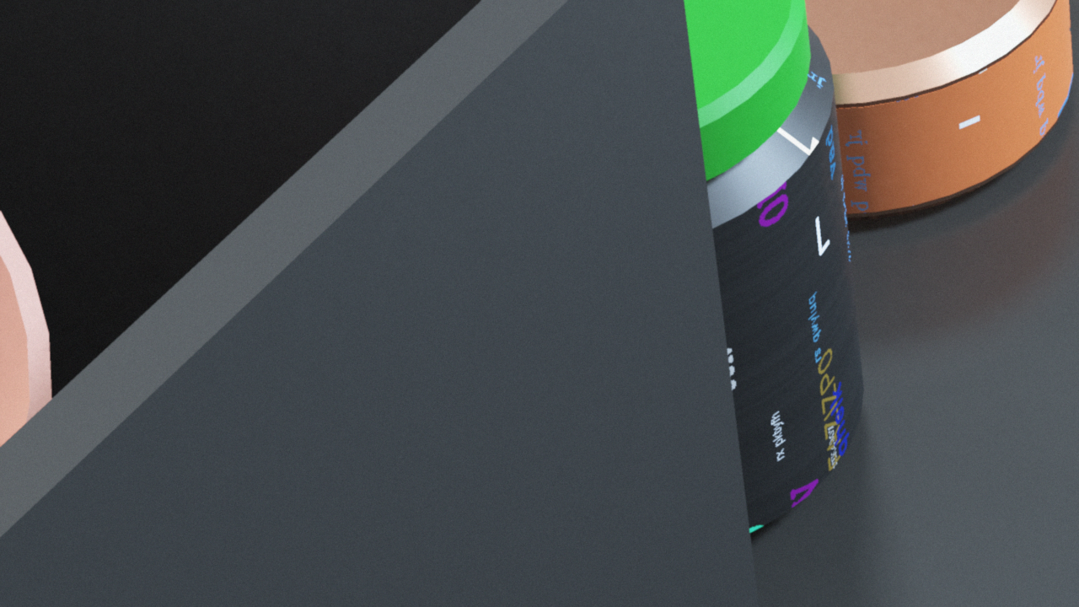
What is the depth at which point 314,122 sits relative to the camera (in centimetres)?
70.5

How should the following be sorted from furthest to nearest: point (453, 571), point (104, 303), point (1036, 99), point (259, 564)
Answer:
point (1036, 99)
point (104, 303)
point (453, 571)
point (259, 564)

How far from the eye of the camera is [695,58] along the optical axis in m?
0.741

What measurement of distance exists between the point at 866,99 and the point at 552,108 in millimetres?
207

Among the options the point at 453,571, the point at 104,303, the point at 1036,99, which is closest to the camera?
the point at 453,571

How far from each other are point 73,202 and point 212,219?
1.29 inches

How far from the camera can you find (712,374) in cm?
69.5

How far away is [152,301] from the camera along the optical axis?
762 millimetres

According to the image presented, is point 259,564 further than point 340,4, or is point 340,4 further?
point 340,4

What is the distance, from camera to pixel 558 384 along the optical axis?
2.155 ft

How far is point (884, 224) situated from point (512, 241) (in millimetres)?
228

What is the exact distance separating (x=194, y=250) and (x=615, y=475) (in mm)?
102

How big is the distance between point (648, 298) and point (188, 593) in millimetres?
108

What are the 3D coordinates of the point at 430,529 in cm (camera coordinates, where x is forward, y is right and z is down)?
(63.9, -1.6, 3.2)

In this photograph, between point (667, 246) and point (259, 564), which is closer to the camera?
point (259, 564)

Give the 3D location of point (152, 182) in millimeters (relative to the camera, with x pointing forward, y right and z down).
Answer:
(741, -64, -20)

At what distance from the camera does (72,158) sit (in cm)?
75.1

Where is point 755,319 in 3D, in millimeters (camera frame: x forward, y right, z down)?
(755, 36, 3)

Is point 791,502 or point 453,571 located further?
point 791,502

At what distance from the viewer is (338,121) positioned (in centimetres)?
70.2

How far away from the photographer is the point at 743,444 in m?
0.769

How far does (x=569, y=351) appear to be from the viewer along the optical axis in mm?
657

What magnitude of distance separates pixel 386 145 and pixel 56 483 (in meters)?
0.075
